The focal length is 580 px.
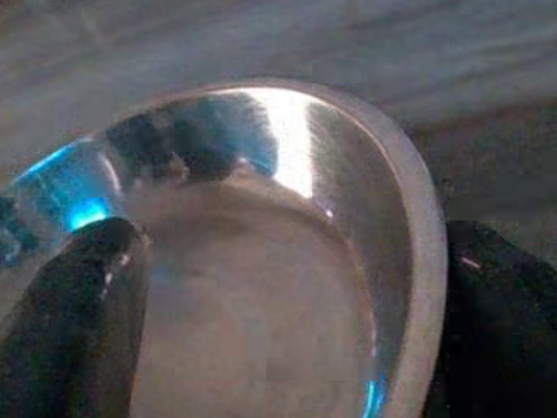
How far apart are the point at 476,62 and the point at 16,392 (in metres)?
0.14

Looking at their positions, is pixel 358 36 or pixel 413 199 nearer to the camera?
pixel 413 199

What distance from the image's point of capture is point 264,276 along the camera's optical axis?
144mm

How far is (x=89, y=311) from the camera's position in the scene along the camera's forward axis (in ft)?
0.24

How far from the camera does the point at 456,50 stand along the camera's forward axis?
6.47 inches

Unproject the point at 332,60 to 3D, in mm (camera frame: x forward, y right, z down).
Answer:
(190, 18, -48)

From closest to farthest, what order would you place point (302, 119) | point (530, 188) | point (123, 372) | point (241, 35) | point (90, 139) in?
point (123, 372), point (530, 188), point (302, 119), point (90, 139), point (241, 35)

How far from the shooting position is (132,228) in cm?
11.0

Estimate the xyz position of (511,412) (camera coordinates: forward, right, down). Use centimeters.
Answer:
(6.9, 2.7, 2.4)

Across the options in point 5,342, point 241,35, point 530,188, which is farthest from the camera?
point 241,35

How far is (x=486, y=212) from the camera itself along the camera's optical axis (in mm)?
120

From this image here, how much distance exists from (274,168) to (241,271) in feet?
0.10

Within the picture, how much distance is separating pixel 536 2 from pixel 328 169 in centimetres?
8.0

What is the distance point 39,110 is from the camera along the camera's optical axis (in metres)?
0.28

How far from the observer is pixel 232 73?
21.5 cm

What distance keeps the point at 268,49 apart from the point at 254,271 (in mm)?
101

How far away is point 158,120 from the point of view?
0.18 m

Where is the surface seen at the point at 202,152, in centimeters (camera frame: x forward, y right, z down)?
(17.4, -2.3, -1.7)

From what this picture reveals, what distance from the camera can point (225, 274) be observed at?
0.496 feet

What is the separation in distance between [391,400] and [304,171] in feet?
0.29

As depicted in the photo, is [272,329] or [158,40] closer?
[272,329]

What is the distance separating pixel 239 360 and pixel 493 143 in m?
0.07
